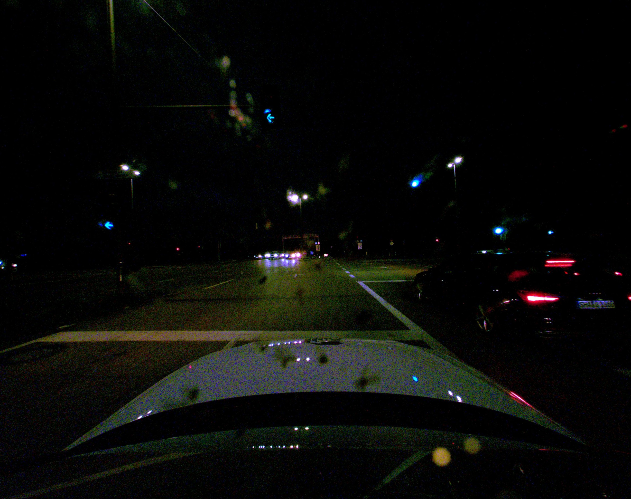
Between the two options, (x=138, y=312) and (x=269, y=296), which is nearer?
(x=138, y=312)

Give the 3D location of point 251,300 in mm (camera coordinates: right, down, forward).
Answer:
(-2213, 1666, 7637)

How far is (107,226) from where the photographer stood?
717 centimetres

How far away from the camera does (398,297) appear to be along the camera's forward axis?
24.8 feet

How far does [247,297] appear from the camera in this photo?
26.7 ft

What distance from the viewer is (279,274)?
16.3m

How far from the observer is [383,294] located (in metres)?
8.20

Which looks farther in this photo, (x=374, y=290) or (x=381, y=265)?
(x=381, y=265)

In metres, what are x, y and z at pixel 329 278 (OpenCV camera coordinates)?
(0.51, 1.69, 13.08)

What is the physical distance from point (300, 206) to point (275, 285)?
108 ft

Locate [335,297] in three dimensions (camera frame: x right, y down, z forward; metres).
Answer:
(0.50, 1.62, 7.84)

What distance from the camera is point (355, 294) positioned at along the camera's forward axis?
8264 mm

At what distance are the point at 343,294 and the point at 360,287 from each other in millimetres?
1667

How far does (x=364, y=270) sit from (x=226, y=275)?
10101 mm

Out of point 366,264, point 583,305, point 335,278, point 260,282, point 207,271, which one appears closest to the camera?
point 583,305

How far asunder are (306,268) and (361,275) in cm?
882

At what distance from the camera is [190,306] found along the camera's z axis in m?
6.92

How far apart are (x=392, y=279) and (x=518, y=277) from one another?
870 cm

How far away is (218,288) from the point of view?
10.3 meters

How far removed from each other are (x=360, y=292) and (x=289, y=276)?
7.20 meters

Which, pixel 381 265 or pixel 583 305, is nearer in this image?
pixel 583 305

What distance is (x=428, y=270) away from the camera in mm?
6114

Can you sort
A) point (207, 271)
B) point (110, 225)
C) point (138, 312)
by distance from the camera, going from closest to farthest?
point (138, 312) → point (110, 225) → point (207, 271)
